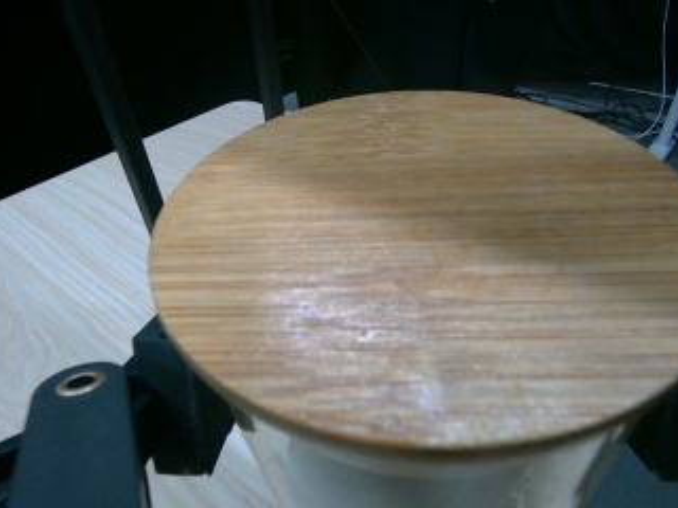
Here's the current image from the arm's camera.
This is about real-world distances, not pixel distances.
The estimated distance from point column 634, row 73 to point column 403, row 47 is 0.99 metres.
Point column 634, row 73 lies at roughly 1.75 metres from the camera.
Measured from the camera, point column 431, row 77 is 1.56 metres away.
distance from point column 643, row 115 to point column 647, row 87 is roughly 0.11 metres
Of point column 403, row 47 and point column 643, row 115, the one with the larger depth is point column 643, row 115.
